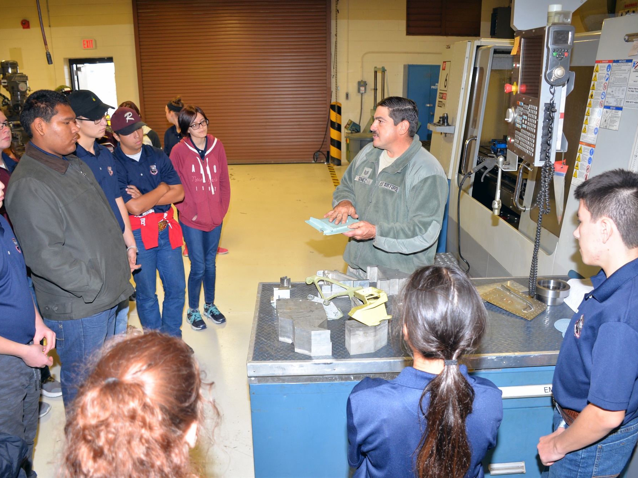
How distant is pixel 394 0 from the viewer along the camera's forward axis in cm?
854

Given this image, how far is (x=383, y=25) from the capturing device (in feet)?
28.4

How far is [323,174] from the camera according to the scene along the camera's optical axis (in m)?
8.41

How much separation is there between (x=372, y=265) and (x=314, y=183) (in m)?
5.56

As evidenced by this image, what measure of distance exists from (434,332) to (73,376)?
1.67 meters

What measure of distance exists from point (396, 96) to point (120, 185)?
166 centimetres

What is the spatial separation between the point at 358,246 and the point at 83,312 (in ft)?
4.56

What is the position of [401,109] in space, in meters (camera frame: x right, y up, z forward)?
(0.42, 0.65, 2.40)

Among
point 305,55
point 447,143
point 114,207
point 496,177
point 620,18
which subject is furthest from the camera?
point 305,55

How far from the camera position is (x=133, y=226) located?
2794 mm

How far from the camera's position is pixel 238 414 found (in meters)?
2.65

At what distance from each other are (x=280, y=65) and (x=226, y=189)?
6173 millimetres

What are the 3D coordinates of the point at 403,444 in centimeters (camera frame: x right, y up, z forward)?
(20, -48, 111)

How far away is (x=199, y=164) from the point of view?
130 inches

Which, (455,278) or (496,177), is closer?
(455,278)

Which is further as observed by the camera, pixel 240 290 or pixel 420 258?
pixel 240 290

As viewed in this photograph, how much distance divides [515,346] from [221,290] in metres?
2.91

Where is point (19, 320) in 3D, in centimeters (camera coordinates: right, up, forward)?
(-116, -31, 183)

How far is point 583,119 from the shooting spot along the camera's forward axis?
2572mm

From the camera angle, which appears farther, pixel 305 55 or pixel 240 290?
pixel 305 55

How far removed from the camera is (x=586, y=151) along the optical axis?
2359mm

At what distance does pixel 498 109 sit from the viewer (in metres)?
3.97

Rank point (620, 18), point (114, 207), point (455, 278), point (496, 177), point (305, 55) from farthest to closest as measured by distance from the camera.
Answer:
point (305, 55)
point (496, 177)
point (114, 207)
point (620, 18)
point (455, 278)
